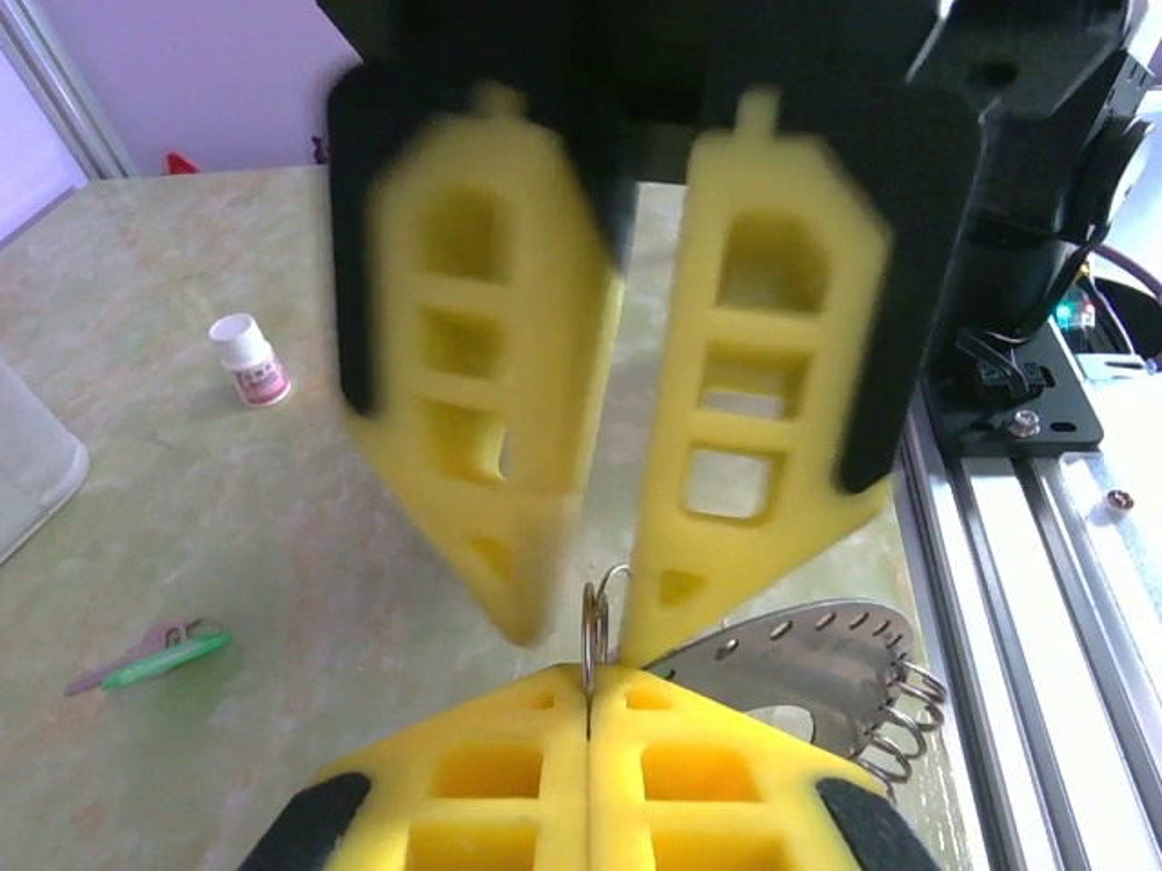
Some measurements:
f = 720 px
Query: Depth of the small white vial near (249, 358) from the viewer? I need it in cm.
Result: Roughly 40.3 centimeters from the viewpoint.
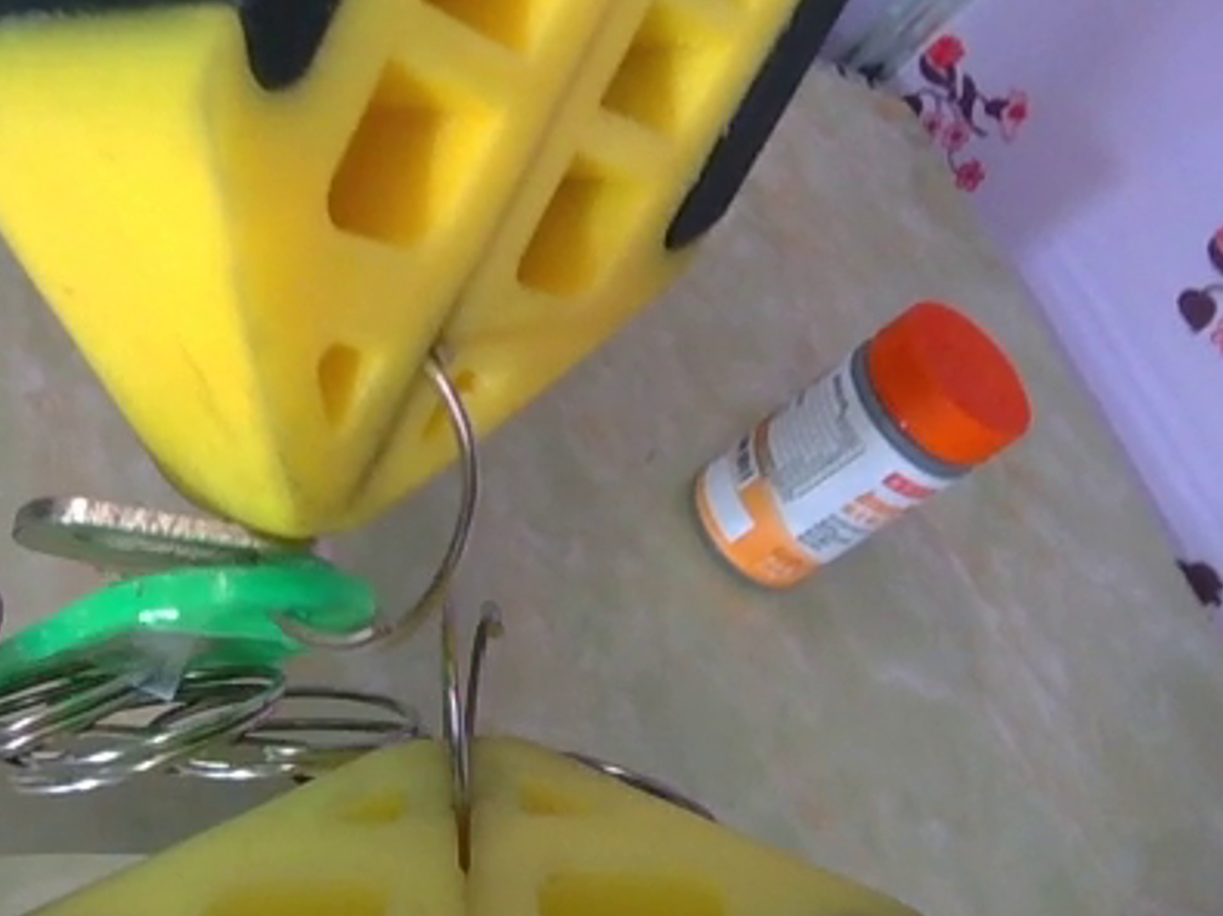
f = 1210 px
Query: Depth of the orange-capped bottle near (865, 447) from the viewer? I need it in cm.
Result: Roughly 37.6 centimeters from the viewpoint.
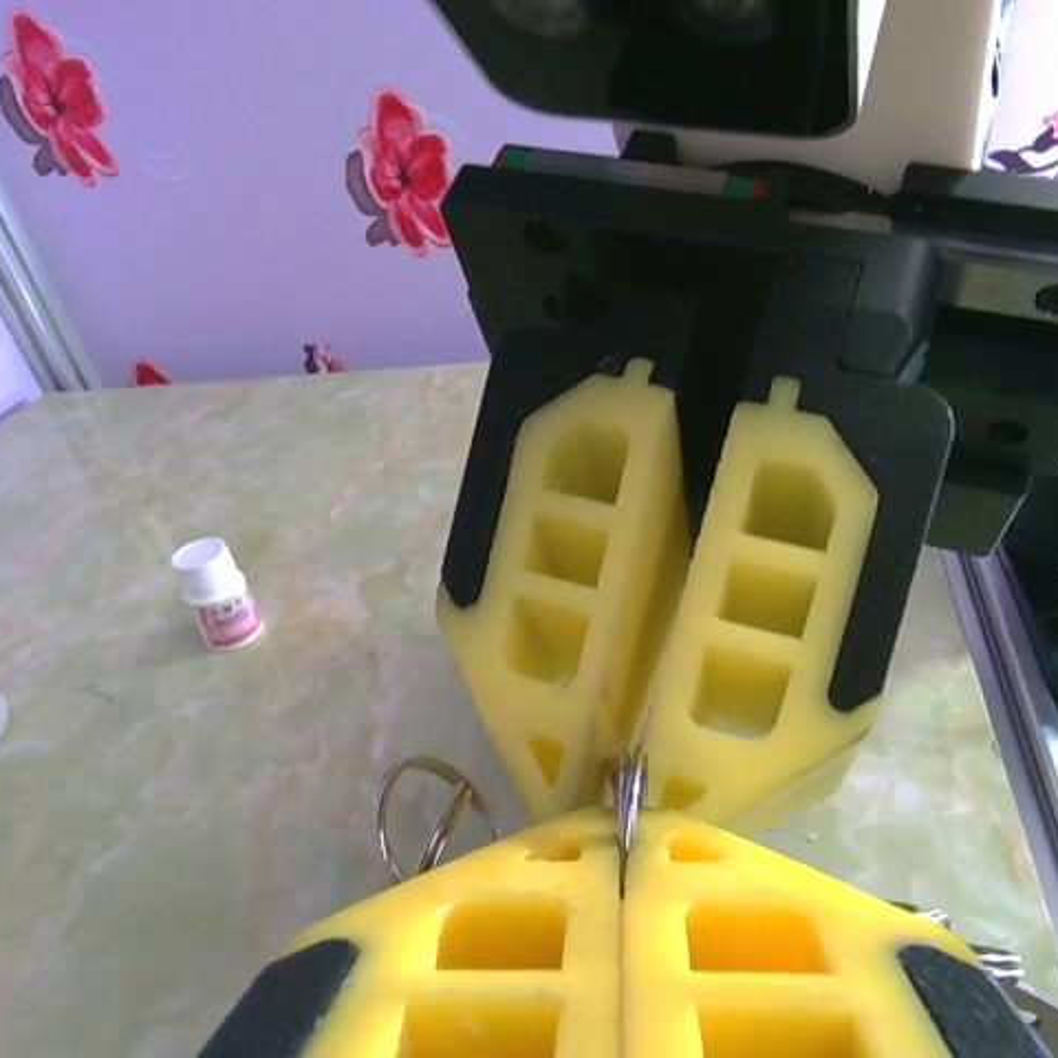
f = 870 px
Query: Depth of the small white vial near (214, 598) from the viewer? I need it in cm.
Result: Roughly 40.9 centimeters from the viewpoint.
